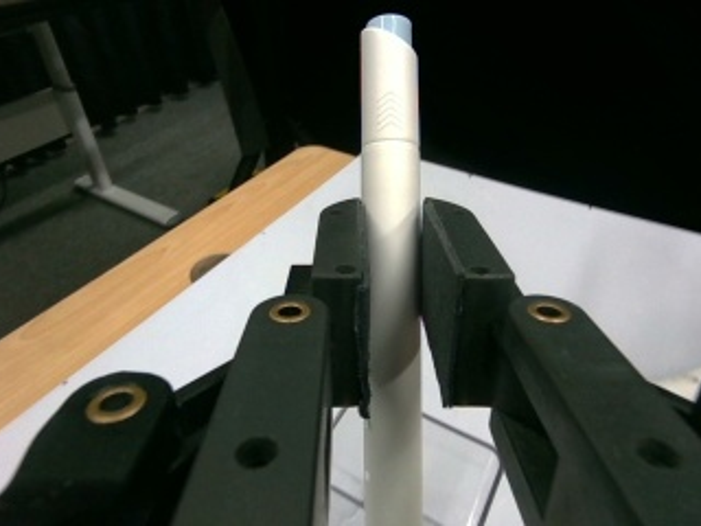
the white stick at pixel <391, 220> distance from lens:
105mm
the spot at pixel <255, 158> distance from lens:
1521mm
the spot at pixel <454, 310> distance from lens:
82mm
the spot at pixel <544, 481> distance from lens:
68mm
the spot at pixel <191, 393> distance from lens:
74mm
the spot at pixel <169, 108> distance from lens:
2446mm
